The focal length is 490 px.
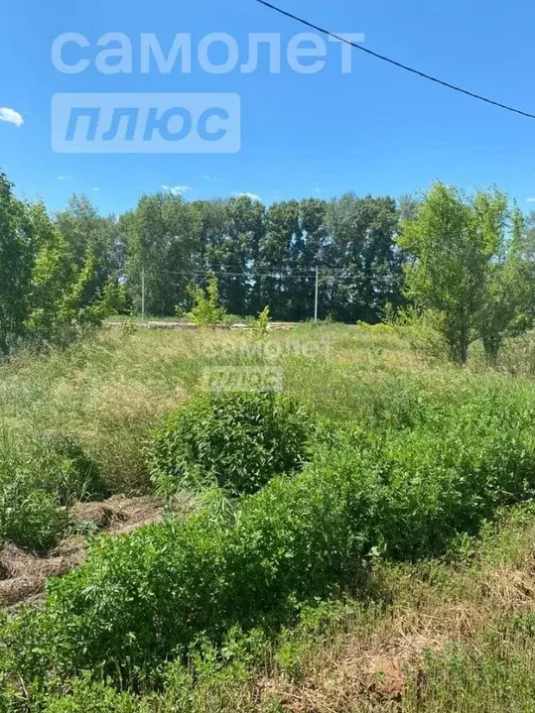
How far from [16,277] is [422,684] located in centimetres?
1168

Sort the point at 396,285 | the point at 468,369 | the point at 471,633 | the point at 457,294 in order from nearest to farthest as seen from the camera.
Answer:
the point at 471,633 → the point at 468,369 → the point at 457,294 → the point at 396,285

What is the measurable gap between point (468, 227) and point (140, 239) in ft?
113

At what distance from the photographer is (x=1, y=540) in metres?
3.74

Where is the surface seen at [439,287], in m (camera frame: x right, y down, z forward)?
(4.08, -1.65, 11.80)

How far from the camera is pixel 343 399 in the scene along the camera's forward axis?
246 inches

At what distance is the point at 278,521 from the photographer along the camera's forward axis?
305 centimetres

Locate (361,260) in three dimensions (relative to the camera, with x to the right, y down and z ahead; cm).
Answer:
(963, -983, 5072)

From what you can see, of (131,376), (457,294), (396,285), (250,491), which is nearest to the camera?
(250,491)

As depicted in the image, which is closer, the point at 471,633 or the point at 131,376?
the point at 471,633

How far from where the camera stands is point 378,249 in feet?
165

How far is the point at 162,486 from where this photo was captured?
4621 millimetres

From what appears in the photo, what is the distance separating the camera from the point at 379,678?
237cm

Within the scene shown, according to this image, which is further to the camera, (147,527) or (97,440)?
(97,440)

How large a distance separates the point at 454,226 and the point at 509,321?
9.08ft

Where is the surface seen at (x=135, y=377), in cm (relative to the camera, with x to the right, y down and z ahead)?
(-191, 30, 713)

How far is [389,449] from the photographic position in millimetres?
4229

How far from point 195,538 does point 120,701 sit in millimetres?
860

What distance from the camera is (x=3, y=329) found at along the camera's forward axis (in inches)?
454

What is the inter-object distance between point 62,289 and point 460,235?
391 inches

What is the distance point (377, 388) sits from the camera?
658 cm

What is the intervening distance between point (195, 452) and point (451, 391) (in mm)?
3697

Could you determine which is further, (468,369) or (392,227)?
(392,227)
